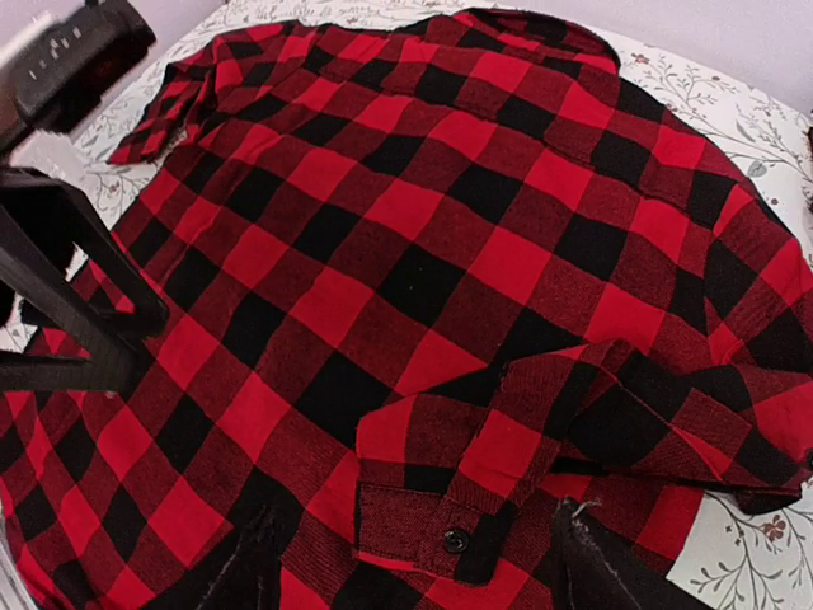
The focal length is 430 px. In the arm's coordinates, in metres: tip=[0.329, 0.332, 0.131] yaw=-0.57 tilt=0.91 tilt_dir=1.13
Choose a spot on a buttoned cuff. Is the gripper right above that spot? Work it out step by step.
Buttoned cuff: pixel (445, 526)
Spot straight below the gripper: (449, 512)
Gap right in the image ≈ -0.003 m
Gap up in the image ≈ -0.007 m
Image right, in the arm's axes = (cos(yaw), sin(yaw)) = (cos(-0.57), sin(-0.57)) = (0.842, -0.540)
Image up, in the arm's axes = (-sin(yaw), cos(yaw)) = (0.540, 0.842)
Move = gap right × image right + gap up × image up = -0.003 × (0.842, -0.540) + (-0.007) × (0.540, 0.842) = (-0.006, -0.004) m
New position = tip + move = (0.329, 0.332) + (-0.006, -0.004) = (0.323, 0.328) m
Distance to move = √((-0.006)² + (-0.004)²) = 0.007 m
Lined up (within 0.02 m)? 0.007 < 0.02, so yes
